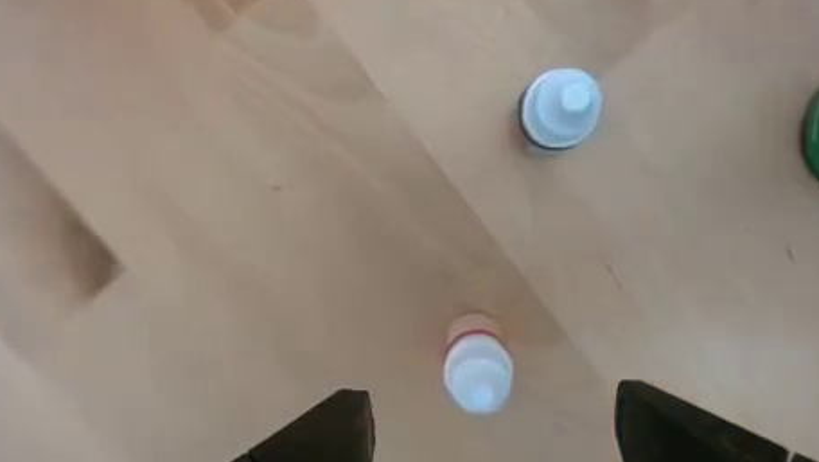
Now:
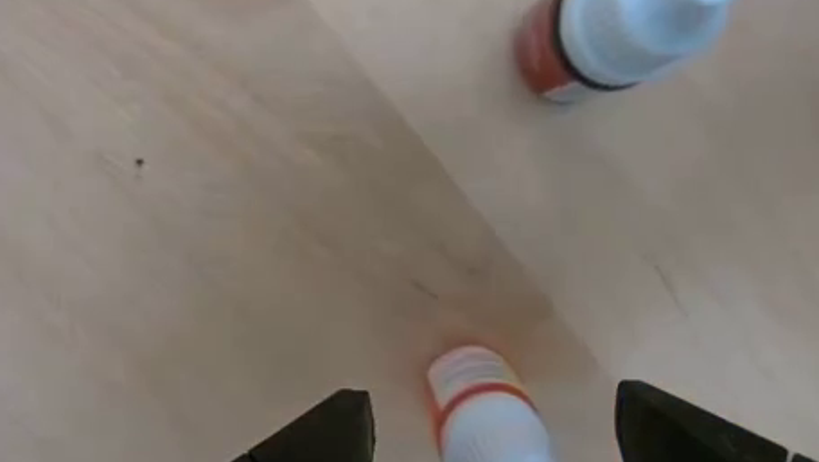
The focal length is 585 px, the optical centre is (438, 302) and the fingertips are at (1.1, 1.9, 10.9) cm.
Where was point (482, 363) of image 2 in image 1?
[480, 323]
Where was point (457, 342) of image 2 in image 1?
[466, 310]
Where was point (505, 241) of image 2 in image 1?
[502, 246]
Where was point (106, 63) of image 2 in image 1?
[264, 127]
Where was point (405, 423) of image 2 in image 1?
[429, 366]
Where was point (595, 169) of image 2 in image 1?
[565, 199]
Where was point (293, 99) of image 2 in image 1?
[374, 155]
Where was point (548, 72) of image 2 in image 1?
[522, 140]
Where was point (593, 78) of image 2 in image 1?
[545, 144]
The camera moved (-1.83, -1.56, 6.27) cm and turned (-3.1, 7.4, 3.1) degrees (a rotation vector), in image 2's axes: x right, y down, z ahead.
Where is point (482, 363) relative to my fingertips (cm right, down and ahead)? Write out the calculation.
In image 1: (480, 323)
Lens distortion: small
Without the rotation = (480, 323) rotated by (3.1, -7.4, -3.1) degrees = (405, 291)
Parallax in x = 405 − 482 = -77 px
Pixels from centre = 405 − 438 = -33 px
Depth = (focal length × move right − pixels from centre × move ahead) / parallax = (585 × (-1.83) − (-33) × 6.27) / (-77) = (-1070.55 − (-206.91)) / (-77) = -863.64 / (-77) = 11.2 cm
Right of the camera = (x − centre x) × depth / focal length = (482 − 438) × 11.2 / 585 = 0.8 cm
Down from the camera = (y − centre y) × depth / focal length = (363 − 302) × 11.2 / 585 = 1.2 cm
From the fingertips = (right, down, depth) − fingertips = (0.8, 1.2, 11.2) − (1.1, 1.9, 10.9) = (-0.3, -0.7, 0.3) cm
Is that point where the fingertips would close? maybe
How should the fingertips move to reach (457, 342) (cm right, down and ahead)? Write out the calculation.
In image 1: (466, 310)
Lens distortion: small
Without the rotation = (466, 310) rotated by (3.1, -7.4, -3.1) degrees = (390, 279)
Parallax in x = 390 − 457 = -67 px
Pixels from centre = 390 − 438 = -48 px
Depth = (focal length × move right − pixels from centre × move ahead) / parallax = (585 × (-1.83) − (-48) × 6.27) / (-67) = (-1070.55 − (-300.96)) / (-67) = -769.59 / (-67) = 11.5 cm
Right of the camera = (x − centre x) × depth / focal length = (457 − 438) × 11.5 / 585 = 0.4 cm
Down from the camera = (y − centre y) × depth / focal length = (342 − 302) × 11.5 / 585 = 0.8 cm
From the fingertips = (right, down, depth) − fingertips = (0.4, 0.8, 11.5) − (1.1, 1.9, 10.9) = (-0.7, -1.1, 0.6) cm
Is that point where the fingertips would close? maybe
